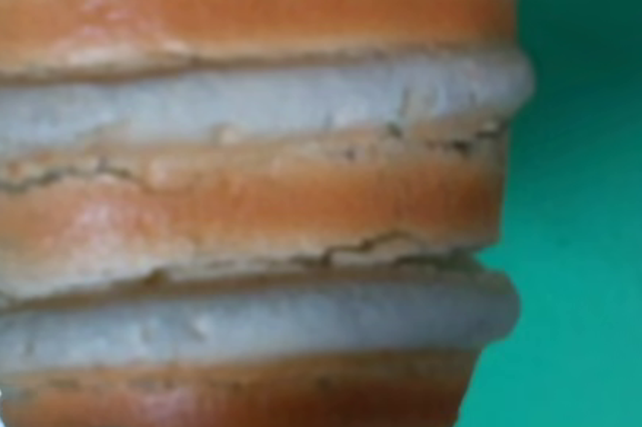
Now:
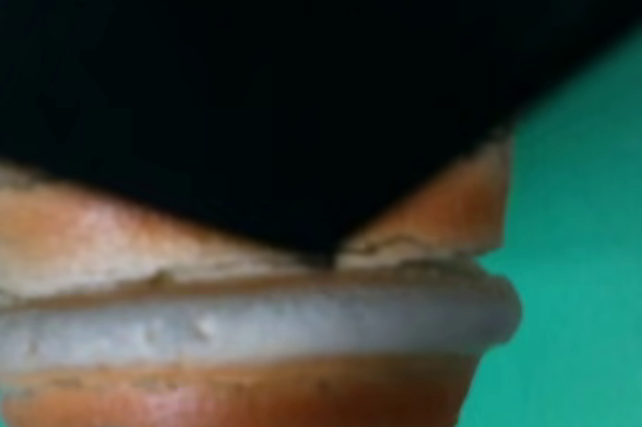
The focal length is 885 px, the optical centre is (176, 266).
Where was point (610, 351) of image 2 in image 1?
out of view
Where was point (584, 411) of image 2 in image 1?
out of view
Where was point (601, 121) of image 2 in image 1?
out of view
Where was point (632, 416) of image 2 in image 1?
out of view
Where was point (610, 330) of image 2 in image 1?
out of view
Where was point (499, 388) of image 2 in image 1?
out of view
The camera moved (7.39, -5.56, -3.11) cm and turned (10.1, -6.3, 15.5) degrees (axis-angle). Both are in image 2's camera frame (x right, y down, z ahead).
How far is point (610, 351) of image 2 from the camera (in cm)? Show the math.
Match in image 1: out of view, so can't triangulate
Depth by eye ≈ 29.1 cm
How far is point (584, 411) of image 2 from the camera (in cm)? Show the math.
Match in image 1: out of view, so can't triangulate
Depth by eye ≈ 29.2 cm
